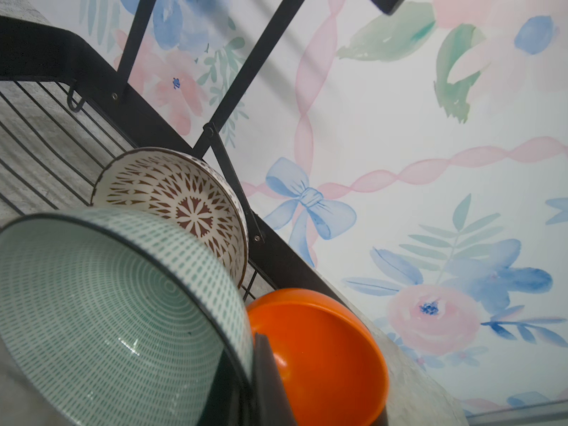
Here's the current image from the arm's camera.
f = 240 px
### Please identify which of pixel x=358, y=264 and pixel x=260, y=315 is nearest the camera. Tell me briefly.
Pretty sure it's pixel x=260, y=315.

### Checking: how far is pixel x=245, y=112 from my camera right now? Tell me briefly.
About 0.316 m.

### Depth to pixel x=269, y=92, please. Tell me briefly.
The camera is 0.303 m from pixel x=269, y=92.

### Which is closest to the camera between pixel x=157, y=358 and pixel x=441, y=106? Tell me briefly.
Pixel x=157, y=358 is nearer the lens.

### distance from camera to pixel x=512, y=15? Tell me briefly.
The camera is 0.256 m from pixel x=512, y=15.

